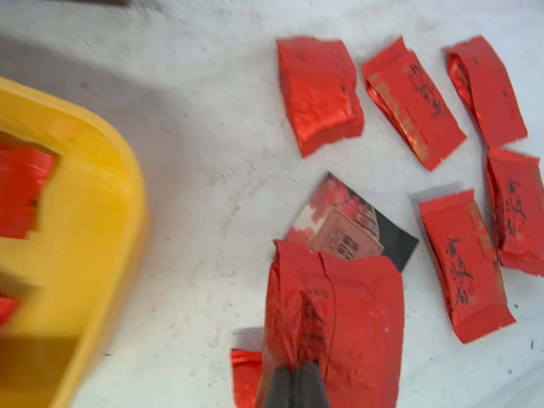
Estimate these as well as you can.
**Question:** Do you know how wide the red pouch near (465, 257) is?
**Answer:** 5.2 centimetres.

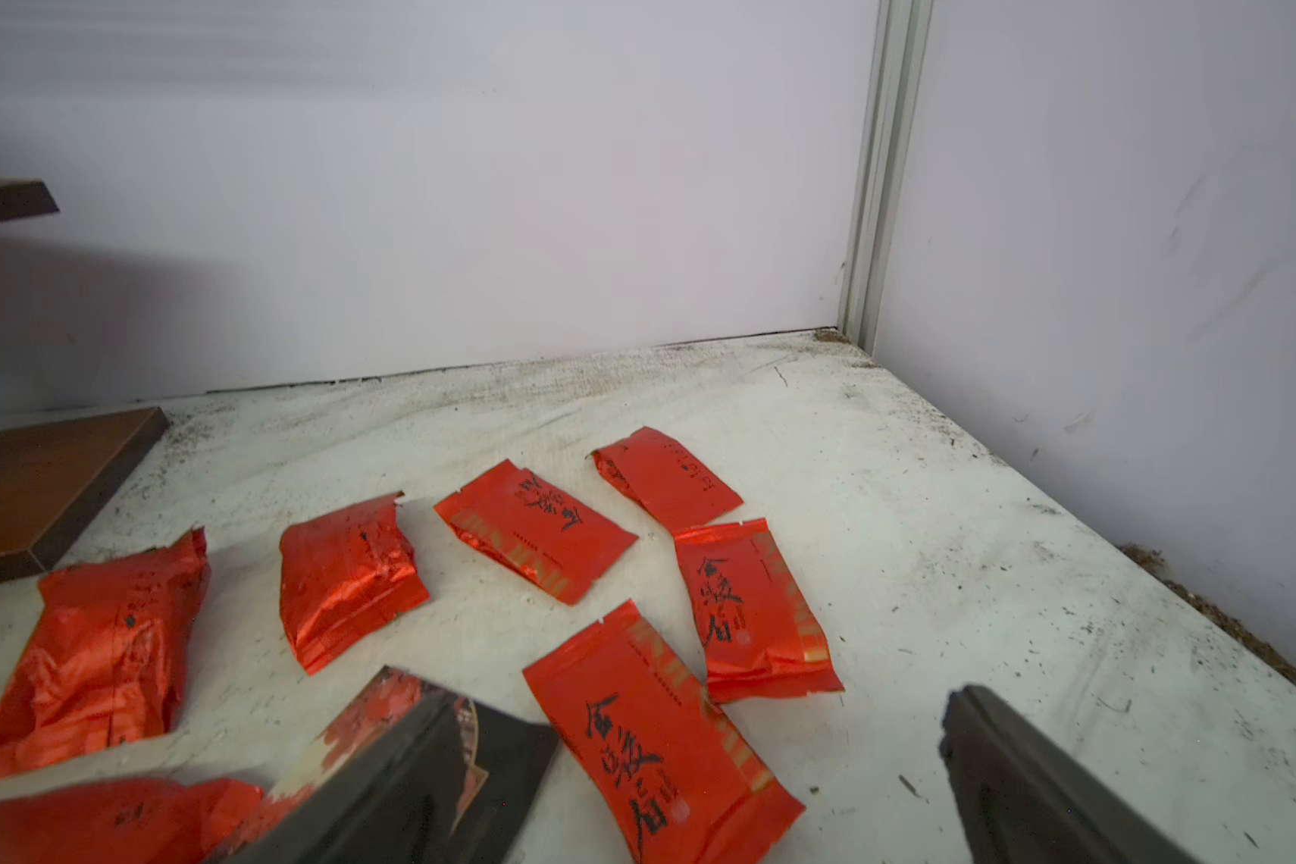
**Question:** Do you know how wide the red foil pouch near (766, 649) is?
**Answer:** 5.0 centimetres.

